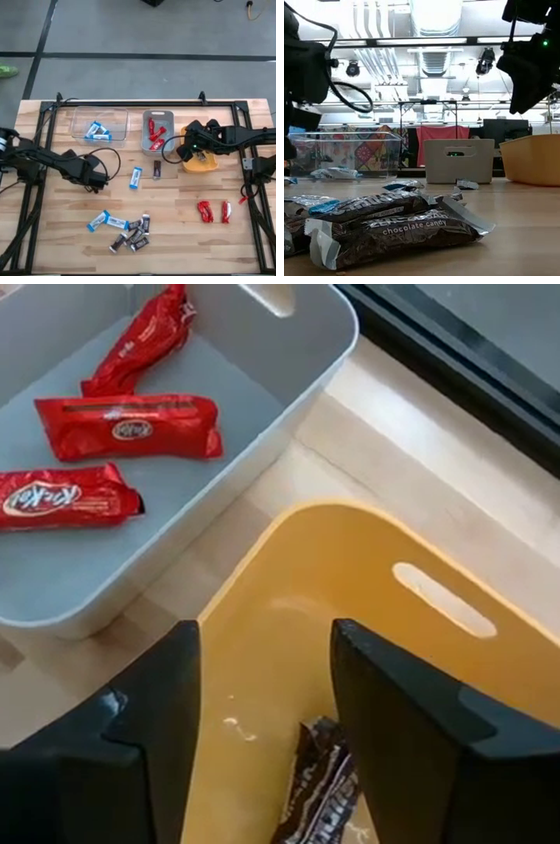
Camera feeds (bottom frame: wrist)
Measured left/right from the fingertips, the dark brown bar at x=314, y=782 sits 2.4 cm to the right.
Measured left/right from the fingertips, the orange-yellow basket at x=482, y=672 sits 9.5 cm to the right.
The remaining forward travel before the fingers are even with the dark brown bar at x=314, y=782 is 6.6 cm.
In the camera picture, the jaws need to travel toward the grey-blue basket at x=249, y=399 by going up.
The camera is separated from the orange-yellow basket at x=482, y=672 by 21.2 cm.
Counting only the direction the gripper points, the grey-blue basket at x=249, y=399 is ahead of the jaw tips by 20.4 cm.
